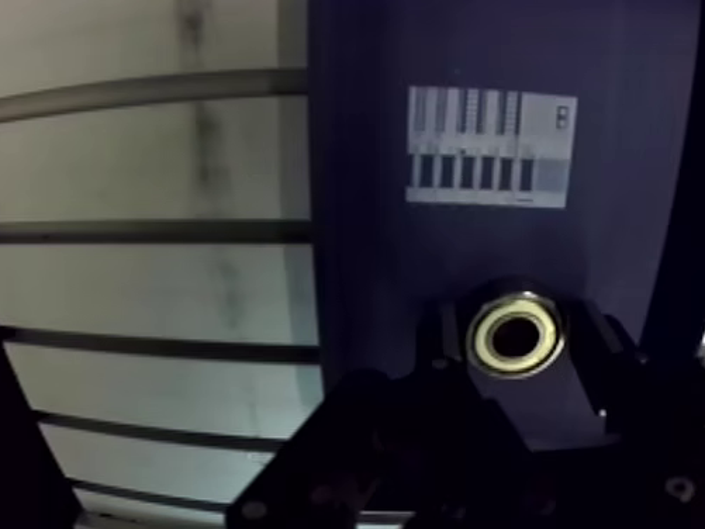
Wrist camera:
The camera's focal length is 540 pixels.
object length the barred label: 5.0 centimetres
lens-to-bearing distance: 18.2 centimetres
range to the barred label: 15.8 centimetres
